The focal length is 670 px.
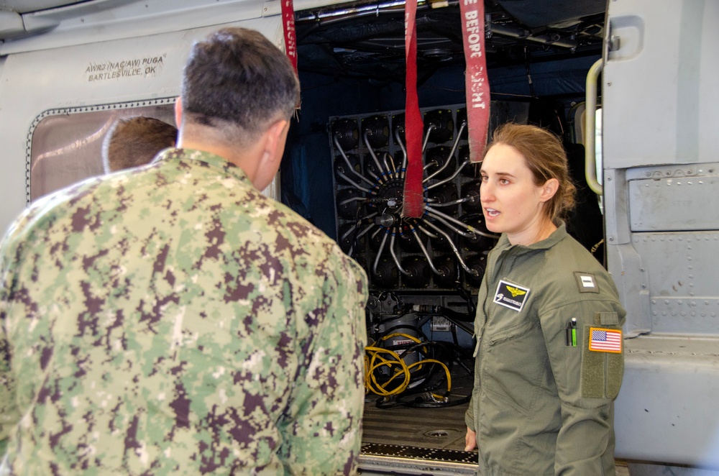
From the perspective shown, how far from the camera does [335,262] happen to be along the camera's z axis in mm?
1310

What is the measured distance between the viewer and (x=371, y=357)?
5043mm

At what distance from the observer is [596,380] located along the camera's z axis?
1.85 m

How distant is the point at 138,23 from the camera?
3990 millimetres

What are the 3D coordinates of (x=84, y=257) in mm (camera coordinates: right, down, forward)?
(-499, 35, 1208)

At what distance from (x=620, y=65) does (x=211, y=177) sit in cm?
204

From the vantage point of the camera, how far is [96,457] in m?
1.17

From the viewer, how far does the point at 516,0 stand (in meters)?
3.80

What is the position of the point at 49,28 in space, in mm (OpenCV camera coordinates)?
(-1973, -1333, 4234)

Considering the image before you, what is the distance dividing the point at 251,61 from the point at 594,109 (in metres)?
1.93

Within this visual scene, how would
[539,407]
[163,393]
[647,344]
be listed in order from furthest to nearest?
[647,344], [539,407], [163,393]

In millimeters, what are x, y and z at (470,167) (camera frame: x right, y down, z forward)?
(909, -579, 5445)

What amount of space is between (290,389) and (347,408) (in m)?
0.12

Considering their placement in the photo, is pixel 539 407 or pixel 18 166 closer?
pixel 539 407

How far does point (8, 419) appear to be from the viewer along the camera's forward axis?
1.35 meters

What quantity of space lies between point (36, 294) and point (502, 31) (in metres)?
3.94

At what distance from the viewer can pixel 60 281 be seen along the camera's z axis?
1.20 metres

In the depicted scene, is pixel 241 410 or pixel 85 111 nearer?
pixel 241 410

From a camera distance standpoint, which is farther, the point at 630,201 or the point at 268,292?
the point at 630,201

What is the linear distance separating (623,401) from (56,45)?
3.83m

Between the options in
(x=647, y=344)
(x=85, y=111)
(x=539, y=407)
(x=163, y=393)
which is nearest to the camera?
(x=163, y=393)

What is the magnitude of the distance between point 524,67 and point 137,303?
5.91m

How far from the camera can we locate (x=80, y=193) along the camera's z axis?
1266mm
